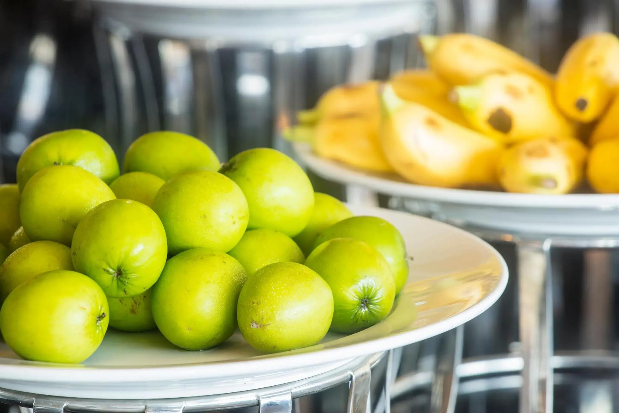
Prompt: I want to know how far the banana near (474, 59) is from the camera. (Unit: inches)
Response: About 27.5 in

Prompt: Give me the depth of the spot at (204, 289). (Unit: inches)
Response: About 17.7 in

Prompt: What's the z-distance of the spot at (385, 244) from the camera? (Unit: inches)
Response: About 19.4 in

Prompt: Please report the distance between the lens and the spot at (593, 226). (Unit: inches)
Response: About 23.2 in

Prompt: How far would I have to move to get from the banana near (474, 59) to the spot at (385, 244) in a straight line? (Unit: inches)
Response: About 9.6 in

